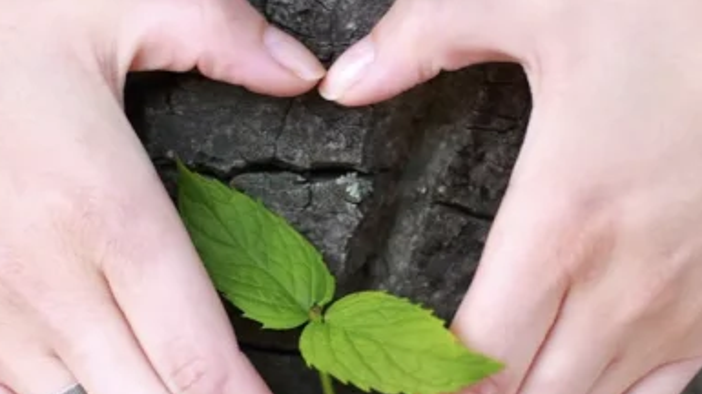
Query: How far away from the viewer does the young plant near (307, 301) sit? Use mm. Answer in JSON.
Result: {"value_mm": 503}
